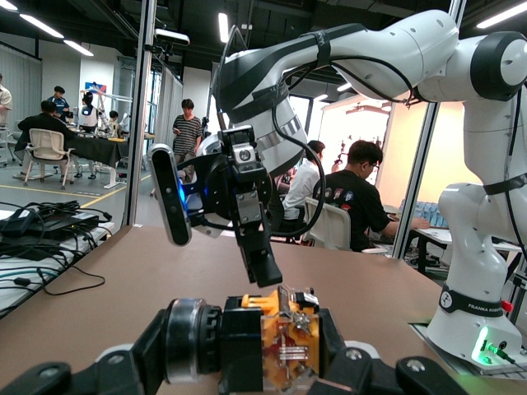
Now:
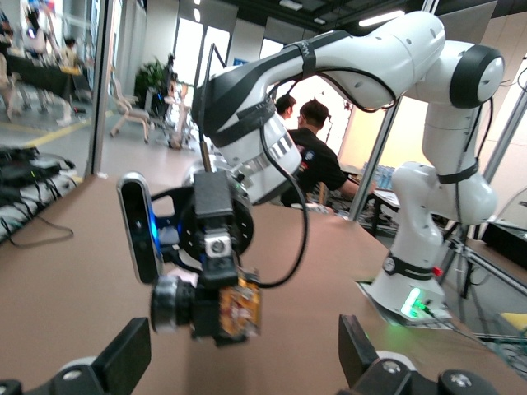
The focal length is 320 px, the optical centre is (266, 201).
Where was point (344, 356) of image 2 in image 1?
on the gripper
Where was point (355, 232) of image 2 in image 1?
[401, 270]
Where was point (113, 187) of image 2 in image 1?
[146, 235]
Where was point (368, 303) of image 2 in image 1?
[427, 348]
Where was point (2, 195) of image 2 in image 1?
[43, 247]
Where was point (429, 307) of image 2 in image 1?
[505, 351]
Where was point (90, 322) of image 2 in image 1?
hidden
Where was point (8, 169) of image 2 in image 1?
[50, 223]
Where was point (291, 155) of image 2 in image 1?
moved
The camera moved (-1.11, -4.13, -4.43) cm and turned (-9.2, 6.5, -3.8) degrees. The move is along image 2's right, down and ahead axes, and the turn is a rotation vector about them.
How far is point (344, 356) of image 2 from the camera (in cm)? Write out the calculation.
Same point in image 1: it moves with the camera, so can't triangulate
Estimated depth ≈ 13.8 cm
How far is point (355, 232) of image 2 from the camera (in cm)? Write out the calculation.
Same point in image 1: (401, 270)
Lens distortion: small
Without the rotation = (401, 270) rotated by (9.2, -6.5, 3.8) degrees = (355, 223)
Disparity in y = 223 - 232 = -9 px, too small to triangulate
Estimated depth ≈ 145.6 cm
